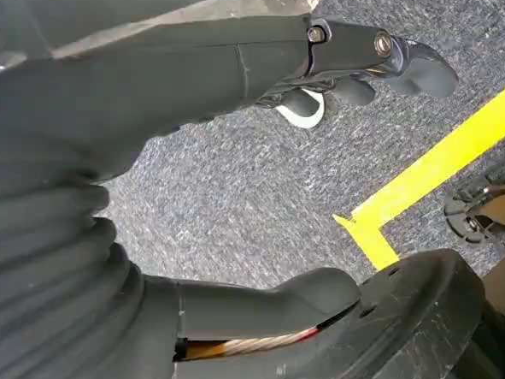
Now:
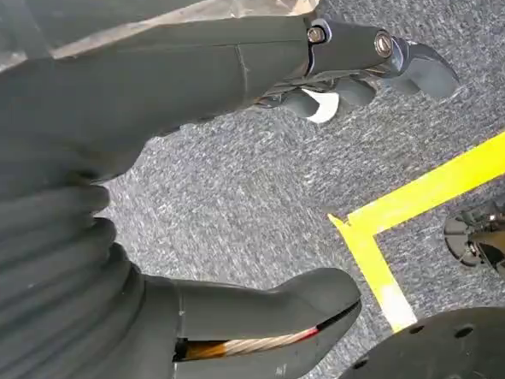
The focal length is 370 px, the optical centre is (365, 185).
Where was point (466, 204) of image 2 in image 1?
[461, 182]
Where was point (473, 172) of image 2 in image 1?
[463, 150]
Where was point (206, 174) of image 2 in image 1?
[214, 195]
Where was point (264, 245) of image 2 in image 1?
[279, 255]
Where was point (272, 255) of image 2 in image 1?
[287, 263]
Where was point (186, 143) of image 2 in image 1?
[192, 169]
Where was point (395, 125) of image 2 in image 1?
[381, 117]
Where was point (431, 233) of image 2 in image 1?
[433, 216]
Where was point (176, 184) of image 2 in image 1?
[189, 209]
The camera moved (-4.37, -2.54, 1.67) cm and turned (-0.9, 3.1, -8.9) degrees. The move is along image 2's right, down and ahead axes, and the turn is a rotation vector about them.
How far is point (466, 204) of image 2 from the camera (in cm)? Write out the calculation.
Same point in image 1: (461, 182)
Lens distortion: small
With the camera's turn undone = (461, 182) rotated by (0.9, -3.1, 8.9) degrees = (440, 189)
Shift in x = 440 - 466 = -26 px
Pixels from centre = 440 - 365 = 75 px
Depth = (focal length * move right - pixels from centre * move ahead) / shift = (370 * (-4.37) - 75 * 1.67) / (-26) = (-1616.9 - 125.25) / (-26) = -1742.15 / (-26) = 67.0 cm
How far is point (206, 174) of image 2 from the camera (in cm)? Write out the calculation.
Same point in image 1: (214, 195)
Lens distortion: small
With the camera's turn undone = (214, 195) rotated by (0.9, -3.1, 8.9) degrees = (191, 164)
Shift in x = 191 - 206 = -15 px
Pixels from centre = 191 - 365 = -174 px
Depth = (focal length * move right - pixels from centre * move ahead) / shift = (370 * (-4.37) - (-174) * 1.67) / (-15) = (-1616.9 - (-290.58)) / (-15) = -1326.32 / (-15) = 88.4 cm
